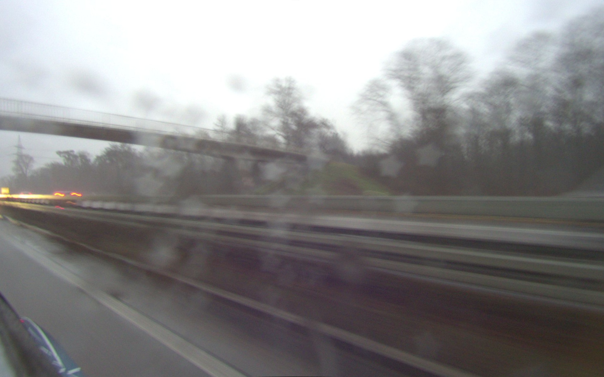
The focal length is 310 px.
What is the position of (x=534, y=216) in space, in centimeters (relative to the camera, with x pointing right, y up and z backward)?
(213, -26, -282)

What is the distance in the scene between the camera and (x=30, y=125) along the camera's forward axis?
61.9 feet

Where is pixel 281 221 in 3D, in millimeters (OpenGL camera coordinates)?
(-280, -600, -5641)

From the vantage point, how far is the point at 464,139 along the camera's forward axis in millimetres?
39573

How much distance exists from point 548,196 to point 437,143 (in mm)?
43976

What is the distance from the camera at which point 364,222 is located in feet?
13.3

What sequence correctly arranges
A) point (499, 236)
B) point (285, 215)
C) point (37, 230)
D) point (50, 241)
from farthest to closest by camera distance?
point (37, 230) > point (50, 241) > point (285, 215) > point (499, 236)

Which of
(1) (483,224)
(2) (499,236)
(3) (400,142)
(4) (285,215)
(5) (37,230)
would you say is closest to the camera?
(1) (483,224)

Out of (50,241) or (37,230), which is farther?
(37,230)

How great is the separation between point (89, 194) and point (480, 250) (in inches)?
504

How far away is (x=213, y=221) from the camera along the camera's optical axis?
7.20 metres

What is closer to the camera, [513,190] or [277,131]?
[513,190]

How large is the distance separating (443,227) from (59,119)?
26.9 m

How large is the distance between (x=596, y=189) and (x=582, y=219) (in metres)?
0.31

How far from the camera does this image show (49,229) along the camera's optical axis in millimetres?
11353

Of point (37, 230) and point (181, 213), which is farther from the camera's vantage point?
point (37, 230)

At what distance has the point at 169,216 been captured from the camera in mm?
8555

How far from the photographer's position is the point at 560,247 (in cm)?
315

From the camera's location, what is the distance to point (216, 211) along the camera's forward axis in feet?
21.3

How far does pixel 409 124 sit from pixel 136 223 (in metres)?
36.6

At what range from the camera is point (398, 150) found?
50.5m

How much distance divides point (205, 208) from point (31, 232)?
9890mm

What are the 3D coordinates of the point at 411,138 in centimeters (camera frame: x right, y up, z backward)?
(1423, 590, -3912)
